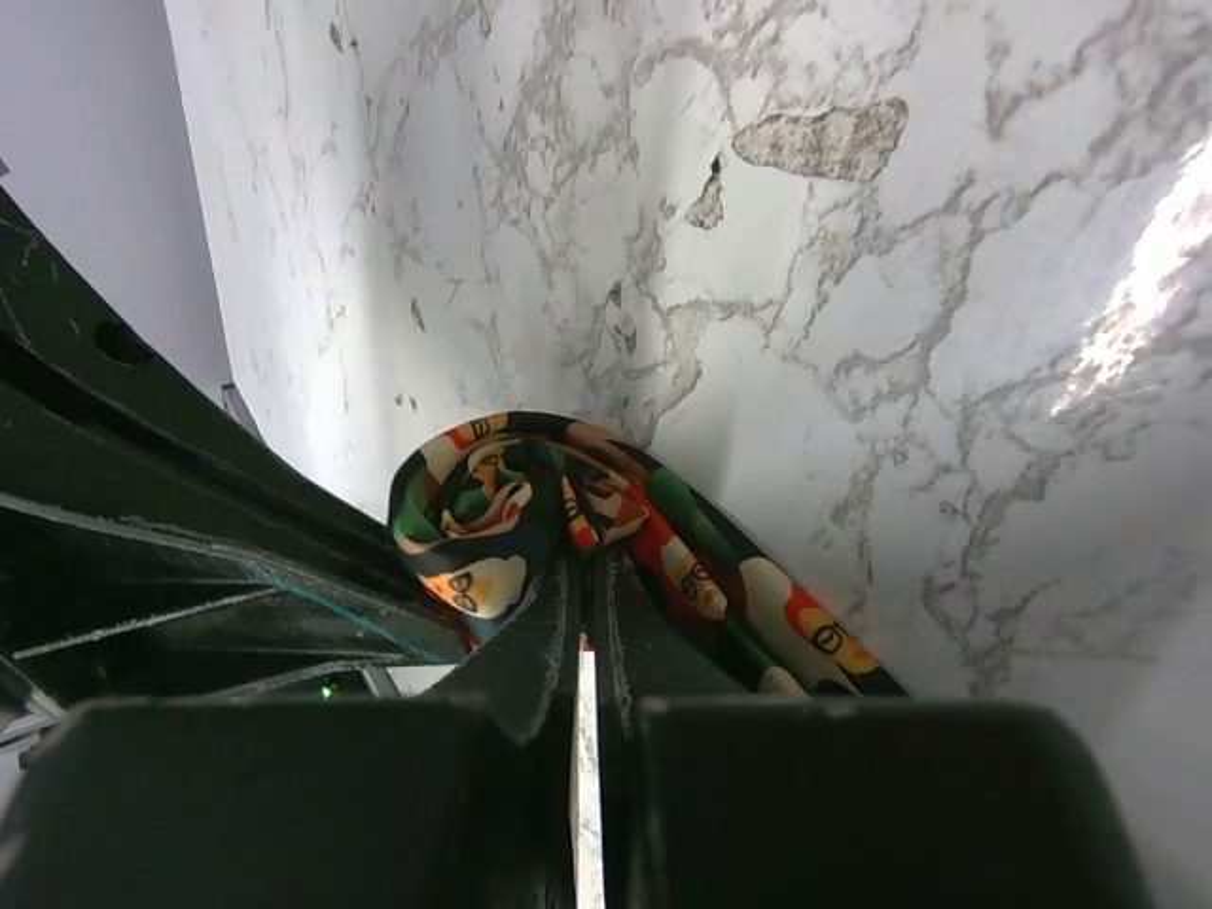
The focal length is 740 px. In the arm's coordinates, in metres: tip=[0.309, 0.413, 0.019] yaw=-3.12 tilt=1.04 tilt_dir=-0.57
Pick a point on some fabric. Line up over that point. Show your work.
Fabric: at (512, 487)
Where the gripper would land: (593, 559)
Error right in the image ≈ 0.000 m
Error up in the image ≈ 0.020 m
Image right, in the arm's axes = (cos(yaw), sin(yaw)) = (cos(-3.12), sin(-3.12)) = (-1.000, -0.022)
Image up, in the arm's axes = (-sin(yaw), cos(yaw)) = (0.022, -1.000)
Move = error right × image right + error up × image up = 0.000 × (-1.000, -0.022) + 0.020 × (0.022, -1.000) = (0.000, -0.020) m
Target = tip + move = (0.309, 0.413) + (0.000, -0.020) = (0.309, 0.393) m
Distance to move = √(0.000² + (-0.020)²) = 0.02000 m
Already lined up (within 0.02 m)? 0.02000 ≥ 0.02, so no
